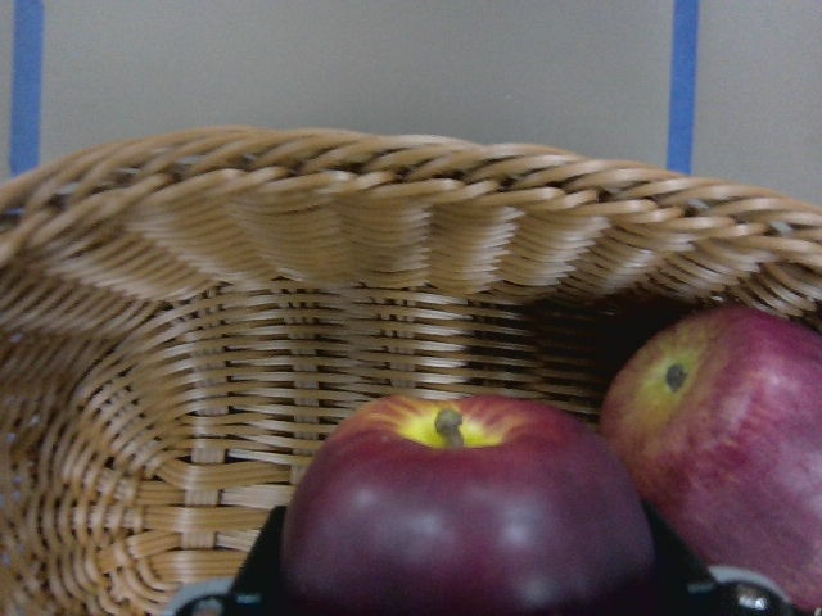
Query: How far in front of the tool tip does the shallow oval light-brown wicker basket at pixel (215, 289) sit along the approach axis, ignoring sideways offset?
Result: 0.039 m ahead.
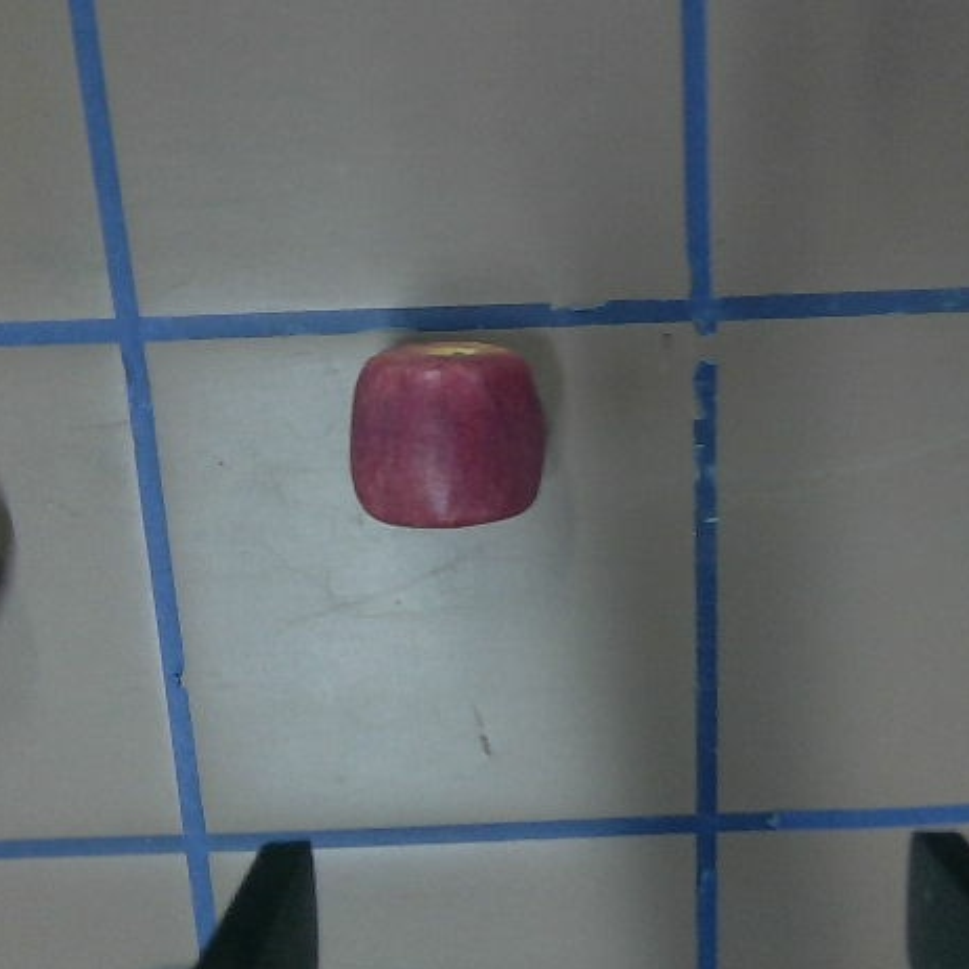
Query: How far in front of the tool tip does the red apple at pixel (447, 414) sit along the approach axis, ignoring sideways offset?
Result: 0.197 m ahead.
